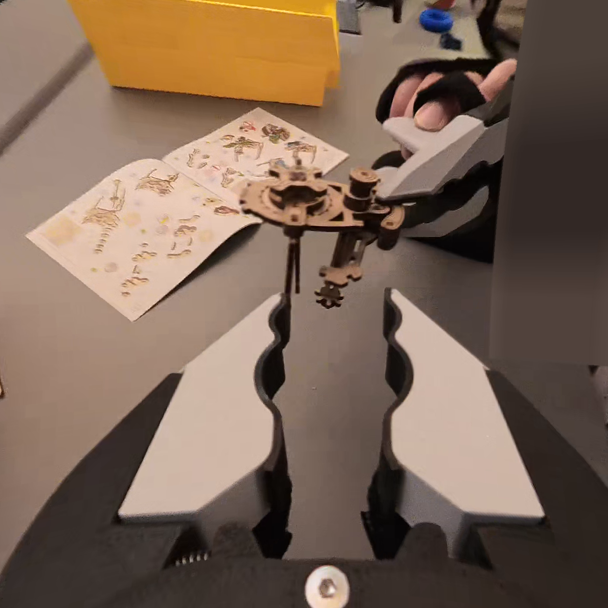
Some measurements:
[INFO] pixel [328, 326] depth: 0.316 m
[INFO] Distance (pixel [287, 331], pixel [123, 338]): 0.221 m
[INFO] pixel [254, 274] z-depth: 0.347 m
[INFO] lens-to-pixel [123, 338] distance: 0.305 m
[INFO] Euclidean pixel [254, 274]–pixel [328, 326]: 0.084 m
[INFO] range to pixel [47, 67]: 0.533 m
